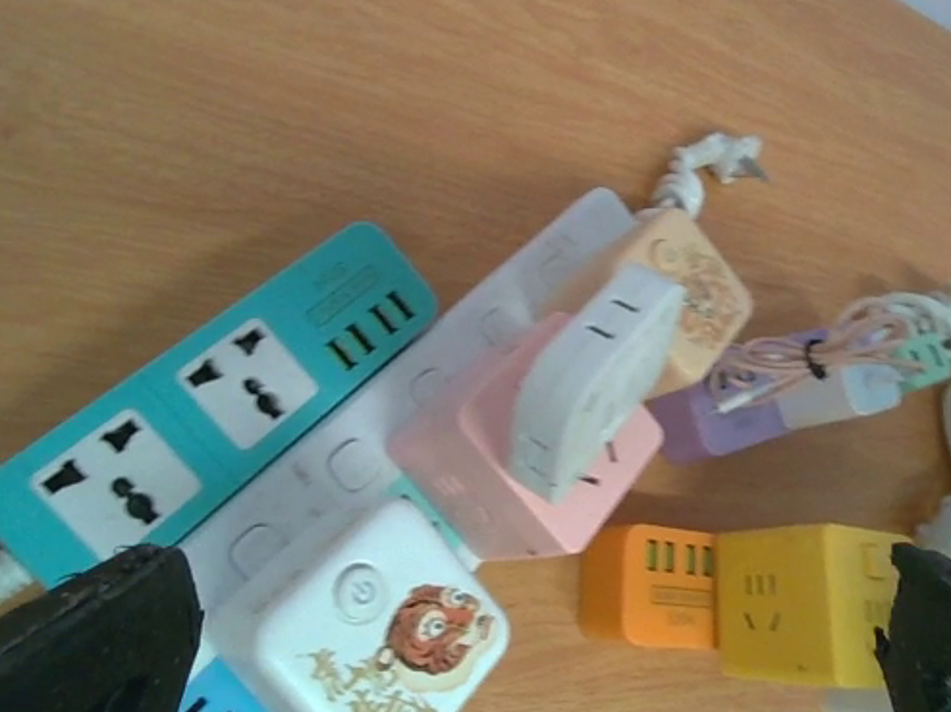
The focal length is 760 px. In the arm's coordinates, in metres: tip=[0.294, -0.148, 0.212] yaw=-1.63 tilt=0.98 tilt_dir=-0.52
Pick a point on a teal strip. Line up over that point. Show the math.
Teal strip: at (190, 408)
Going straight down, the gripper lands at: (281, 606)
Offset right in the picture ≈ -0.022 m
Offset up in the picture ≈ 0.060 m
Picture right, in the arm's axes = (cos(yaw), sin(yaw)) = (cos(-1.63), sin(-1.63)) = (-0.059, -0.998)
Picture up, in the arm's axes = (-sin(yaw), cos(yaw)) = (0.998, -0.059)
Move = offset right × picture right + offset up × picture up = -0.022 × (-0.059, -0.998) + 0.060 × (0.998, -0.059) = (0.061, 0.018) m
Goal = tip + move = (0.294, -0.148) + (0.061, 0.018) = (0.355, -0.130) m
Distance to move = √(0.061² + 0.018²) = 0.064 m
Lined up before the move (within 0.02 m)? 0.064 ≥ 0.02, so no
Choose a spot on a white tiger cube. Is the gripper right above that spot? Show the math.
White tiger cube: at (373, 629)
Going straight down, the gripper lands at: (281, 606)
Offset right in the picture ≈ 0.023 m
Offset up in the picture ≈ -0.005 m
Picture right, in the arm's axes = (cos(yaw), sin(yaw)) = (cos(-1.63), sin(-1.63)) = (-0.059, -0.998)
Picture up, in the arm's axes = (-sin(yaw), cos(yaw)) = (0.998, -0.059)
Move = offset right × picture right + offset up × picture up = 0.023 × (-0.059, -0.998) + (-0.005) × (0.998, -0.059) = (-0.006, -0.023) m
Goal = tip + move = (0.294, -0.148) + (-0.006, -0.023) = (0.288, -0.171) m
Distance to move = √((-0.006)² + (-0.023)²) = 0.024 m
Lined up (within 0.02 m)? 0.024 ≥ 0.02, so no
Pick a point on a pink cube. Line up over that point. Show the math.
Pink cube: at (473, 464)
Going straight down, the gripper lands at: (281, 606)
Offset right in the picture ≈ 0.055 m
Offset up in the picture ≈ 0.043 m
Picture right, in the arm's axes = (cos(yaw), sin(yaw)) = (cos(-1.63), sin(-1.63)) = (-0.059, -0.998)
Picture up, in the arm's axes = (-sin(yaw), cos(yaw)) = (0.998, -0.059)
Move = offset right × picture right + offset up × picture up = 0.055 × (-0.059, -0.998) + 0.043 × (0.998, -0.059) = (0.040, -0.057) m
Goal = tip + move = (0.294, -0.148) + (0.040, -0.057) = (0.334, -0.205) m
Distance to move = √(0.040² + (-0.057)²) = 0.070 m
Lined up before the move (within 0.02 m)? 0.070 ≥ 0.02, so no
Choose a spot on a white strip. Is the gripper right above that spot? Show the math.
White strip: at (498, 301)
Going straight down, the gripper lands at: (281, 606)
Offset right in the picture ≈ 0.088 m
Offset up in the picture ≈ 0.122 m
Picture right, in the arm's axes = (cos(yaw), sin(yaw)) = (cos(-1.63), sin(-1.63)) = (-0.059, -0.998)
Picture up, in the arm's axes = (-sin(yaw), cos(yaw)) = (0.998, -0.059)
Move = offset right × picture right + offset up × picture up = 0.088 × (-0.059, -0.998) + 0.122 × (0.998, -0.059) = (0.117, -0.095) m
Goal = tip + move = (0.294, -0.148) + (0.117, -0.095) = (0.411, -0.243) m
Distance to move = √(0.117² + (-0.095)²) = 0.151 m
Lined up (within 0.02 m)? 0.151 ≥ 0.02, so no
